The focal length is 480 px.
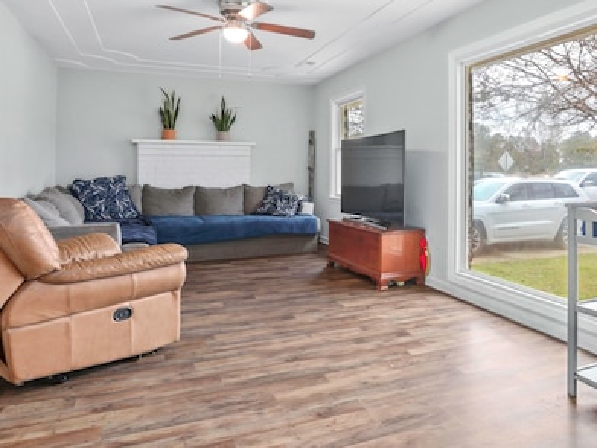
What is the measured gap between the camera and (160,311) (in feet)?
9.57

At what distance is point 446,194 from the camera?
13.5ft

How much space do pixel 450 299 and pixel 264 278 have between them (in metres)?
1.95

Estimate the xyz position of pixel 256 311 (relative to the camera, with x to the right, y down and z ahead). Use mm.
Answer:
(-305, 678, 3872)

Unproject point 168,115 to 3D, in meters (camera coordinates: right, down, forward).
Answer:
(-1.78, -1.54, 6.90)

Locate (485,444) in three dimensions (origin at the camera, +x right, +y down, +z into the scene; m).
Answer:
(0.75, 0.88, 1.88)

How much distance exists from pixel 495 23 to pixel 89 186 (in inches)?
199

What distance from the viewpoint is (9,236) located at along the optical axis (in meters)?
2.36

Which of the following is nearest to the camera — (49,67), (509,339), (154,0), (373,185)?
(509,339)

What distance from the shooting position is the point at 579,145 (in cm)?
293

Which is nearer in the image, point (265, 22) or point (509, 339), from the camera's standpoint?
point (509, 339)

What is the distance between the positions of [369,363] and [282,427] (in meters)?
0.78

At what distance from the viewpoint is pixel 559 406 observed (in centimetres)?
213

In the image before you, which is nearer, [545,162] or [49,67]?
[545,162]

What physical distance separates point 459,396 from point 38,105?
5.30 metres

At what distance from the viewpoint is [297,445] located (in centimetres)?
198

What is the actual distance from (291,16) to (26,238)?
9.44ft

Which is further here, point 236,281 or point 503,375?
point 236,281

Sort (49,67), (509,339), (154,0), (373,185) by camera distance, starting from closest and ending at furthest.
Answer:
(509,339) < (154,0) < (373,185) < (49,67)

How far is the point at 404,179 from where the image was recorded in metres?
4.42

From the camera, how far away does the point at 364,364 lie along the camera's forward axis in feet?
8.94

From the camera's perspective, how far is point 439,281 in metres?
4.31

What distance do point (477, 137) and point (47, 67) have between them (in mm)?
5035
